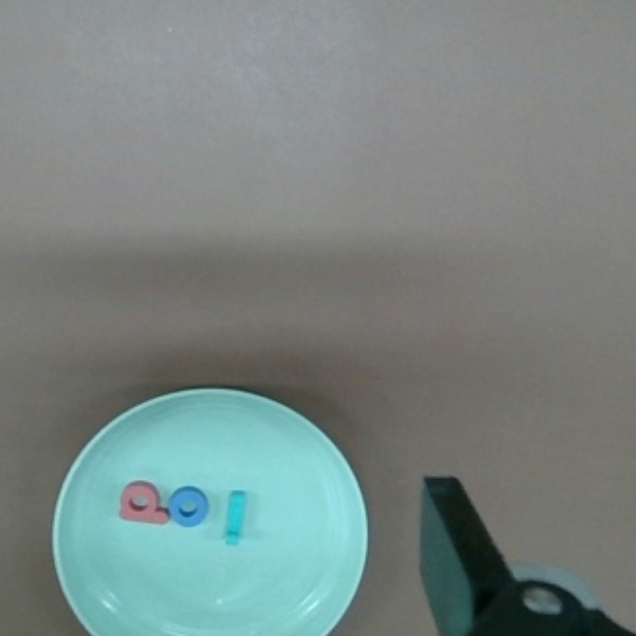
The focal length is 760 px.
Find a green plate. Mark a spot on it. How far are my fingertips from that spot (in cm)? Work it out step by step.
Where the fingertips would meet: pixel (207, 495), depth ≈ 16.4 cm
Green plate: pixel (174, 596), depth ≈ 49.9 cm
Ahead = object depth − fingertip depth = 49.9 − 16.4 = 33.5 cm
Right of the fingertips ≈ -4.4 cm
Down from the fingertips ≈ 19.4 cm
Distance = √(ahead² + right² + down²) = √(33.5² + (-4.4)² + 19.4²) = 39.0 cm
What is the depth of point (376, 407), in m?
0.496
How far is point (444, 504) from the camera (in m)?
0.136
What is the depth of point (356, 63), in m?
0.474
